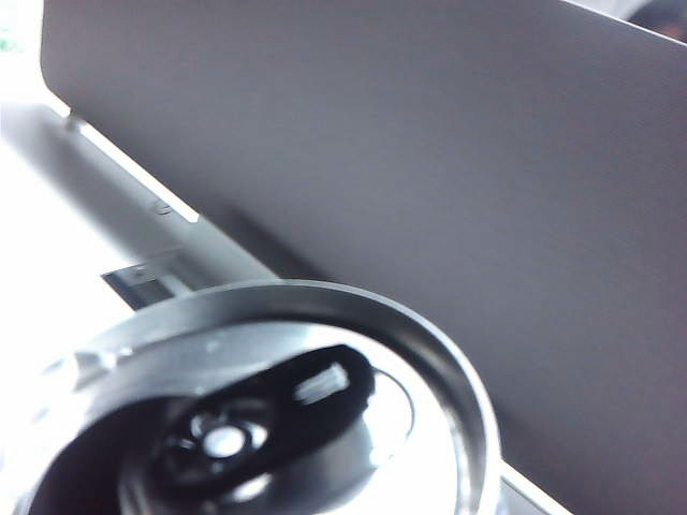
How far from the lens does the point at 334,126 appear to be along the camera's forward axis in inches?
16.49

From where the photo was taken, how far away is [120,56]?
570 millimetres

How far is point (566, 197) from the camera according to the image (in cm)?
32.5

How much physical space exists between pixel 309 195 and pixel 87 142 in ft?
1.282

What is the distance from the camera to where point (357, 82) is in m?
0.397

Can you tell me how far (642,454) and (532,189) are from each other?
7.55 inches

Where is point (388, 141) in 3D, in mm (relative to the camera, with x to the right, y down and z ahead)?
(31, -92, 392)

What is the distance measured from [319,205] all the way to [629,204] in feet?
0.809

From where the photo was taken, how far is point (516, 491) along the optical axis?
40.2 centimetres

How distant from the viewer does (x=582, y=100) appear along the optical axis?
309 mm

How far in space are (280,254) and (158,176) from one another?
20.6 centimetres

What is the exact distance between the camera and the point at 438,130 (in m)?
0.366

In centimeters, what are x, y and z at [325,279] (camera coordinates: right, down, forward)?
(-2.3, 2.2, 46.1)

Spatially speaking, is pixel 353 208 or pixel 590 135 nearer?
pixel 590 135

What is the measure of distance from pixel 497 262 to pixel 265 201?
0.777ft

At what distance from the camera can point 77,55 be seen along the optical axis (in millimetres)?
621

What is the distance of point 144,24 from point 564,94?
0.446 metres

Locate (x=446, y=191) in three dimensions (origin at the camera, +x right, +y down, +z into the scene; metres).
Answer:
(0.074, -0.049, 0.372)

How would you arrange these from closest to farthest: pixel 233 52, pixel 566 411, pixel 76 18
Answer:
1. pixel 566 411
2. pixel 233 52
3. pixel 76 18

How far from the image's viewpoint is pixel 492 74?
0.337 m

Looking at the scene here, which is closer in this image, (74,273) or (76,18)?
(74,273)

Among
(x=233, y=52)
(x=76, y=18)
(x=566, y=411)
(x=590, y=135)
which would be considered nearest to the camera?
(x=590, y=135)

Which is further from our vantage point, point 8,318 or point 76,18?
point 76,18
